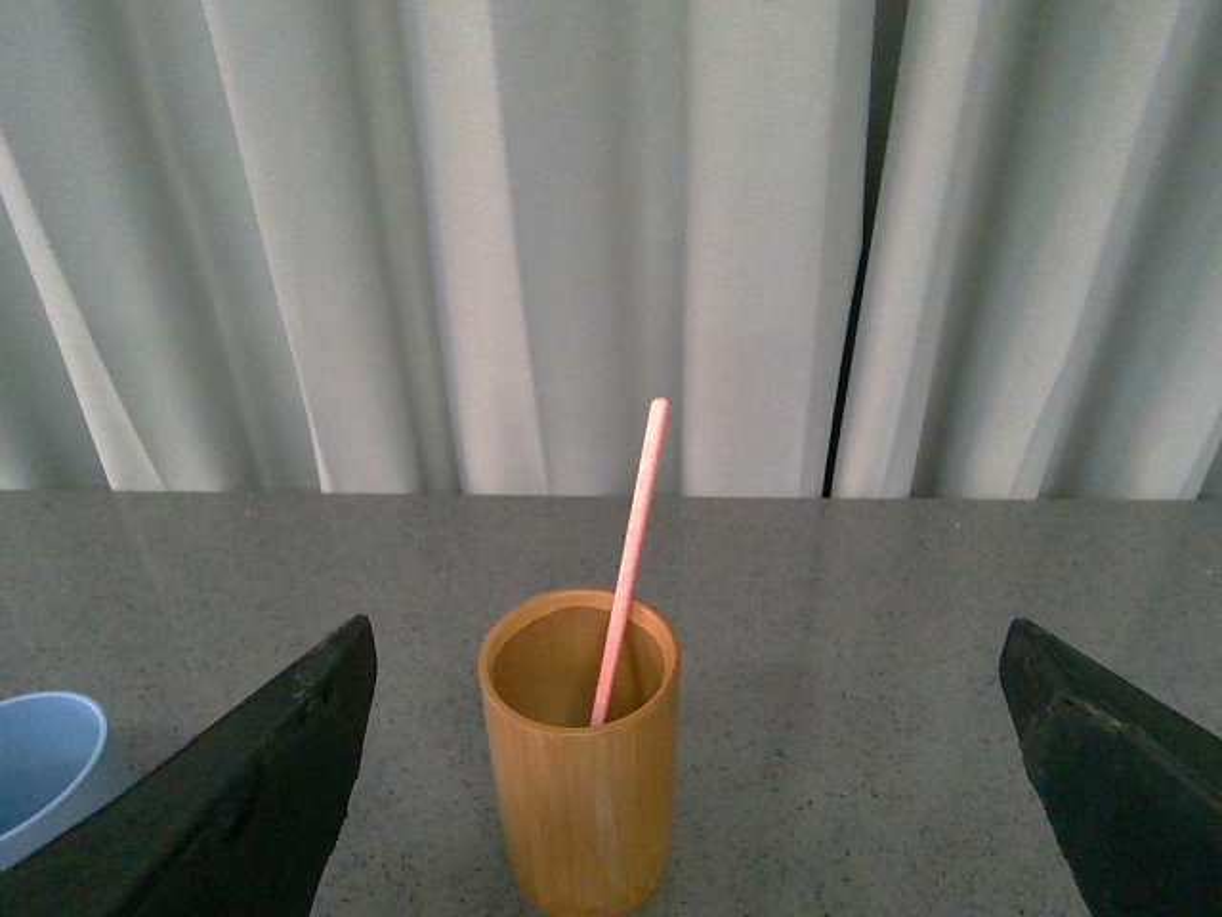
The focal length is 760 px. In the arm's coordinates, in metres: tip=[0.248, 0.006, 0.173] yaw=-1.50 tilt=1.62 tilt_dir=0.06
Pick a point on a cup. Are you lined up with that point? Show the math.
Cup: at (583, 793)
Where the gripper would land, going straight down: below the image
Error right in the image ≈ -0.024 m
Error up in the image ≈ 0.121 m
Image right, in the arm's axes = (cos(yaw), sin(yaw)) = (cos(-1.50), sin(-1.50)) = (0.071, -0.997)
Image up, in the arm's axes = (-sin(yaw), cos(yaw)) = (0.997, 0.071)
Move = error right * image right + error up * image up = -0.024 * (0.071, -0.997) + 0.121 * (0.997, 0.071) = (0.119, 0.033) m
Target = tip + move = (0.248, 0.006) + (0.119, 0.033) = (0.367, 0.039) m
Length of the move = sqrt(0.119^2 + 0.033^2) = 0.123 m
Lined up (within 0.02 m)? 0.123 >= 0.02, so no
